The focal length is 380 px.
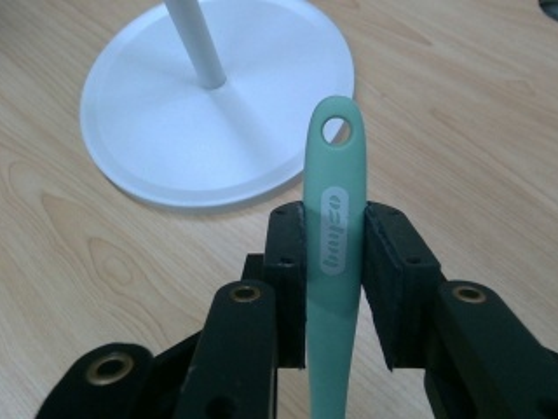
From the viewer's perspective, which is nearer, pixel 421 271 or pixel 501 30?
pixel 421 271

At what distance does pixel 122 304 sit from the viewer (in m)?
0.239

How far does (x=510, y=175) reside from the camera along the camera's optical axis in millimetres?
239

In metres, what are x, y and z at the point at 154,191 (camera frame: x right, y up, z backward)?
(-0.082, 0.012, -0.257)

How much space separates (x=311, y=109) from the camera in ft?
0.874

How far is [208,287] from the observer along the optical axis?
0.237m

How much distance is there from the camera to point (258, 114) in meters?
0.270

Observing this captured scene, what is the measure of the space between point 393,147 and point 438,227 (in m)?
0.064

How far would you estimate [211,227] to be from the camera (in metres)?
0.252

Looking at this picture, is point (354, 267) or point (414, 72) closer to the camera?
point (354, 267)

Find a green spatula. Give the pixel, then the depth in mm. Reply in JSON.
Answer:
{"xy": [335, 254], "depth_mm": 102}

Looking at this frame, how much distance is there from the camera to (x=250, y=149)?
261mm

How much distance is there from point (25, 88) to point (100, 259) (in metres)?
0.177

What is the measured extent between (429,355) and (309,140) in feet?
0.187

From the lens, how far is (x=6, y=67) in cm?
33.7

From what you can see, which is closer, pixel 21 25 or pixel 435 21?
pixel 435 21

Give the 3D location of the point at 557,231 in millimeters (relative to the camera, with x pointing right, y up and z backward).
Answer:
(170, -13, -221)

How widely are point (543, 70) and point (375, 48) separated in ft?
0.409
